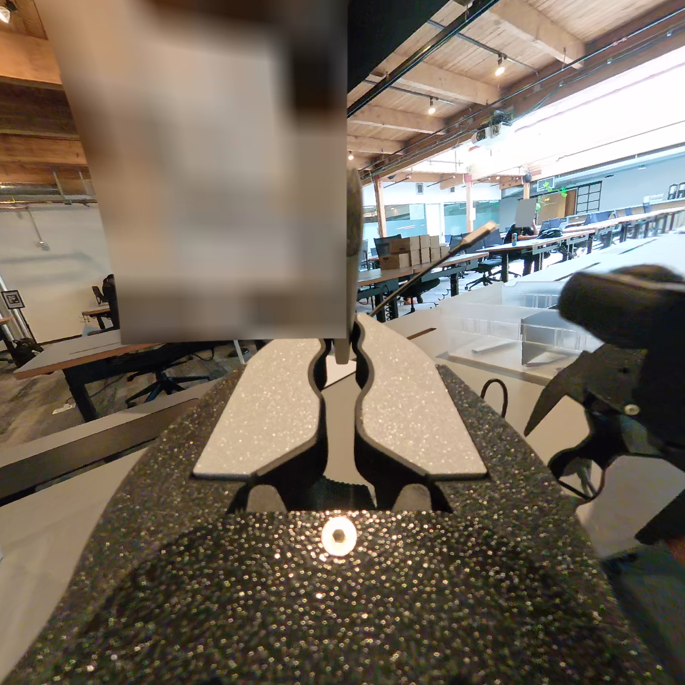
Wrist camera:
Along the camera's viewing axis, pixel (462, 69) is 4.59 m out.
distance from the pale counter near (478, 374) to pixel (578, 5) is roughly 5.89 m
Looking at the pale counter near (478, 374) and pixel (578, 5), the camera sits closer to the pale counter near (478, 374).
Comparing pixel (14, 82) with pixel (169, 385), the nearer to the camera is pixel (169, 385).
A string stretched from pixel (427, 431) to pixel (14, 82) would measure 5.13 m.
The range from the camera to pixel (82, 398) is 1.56 m.
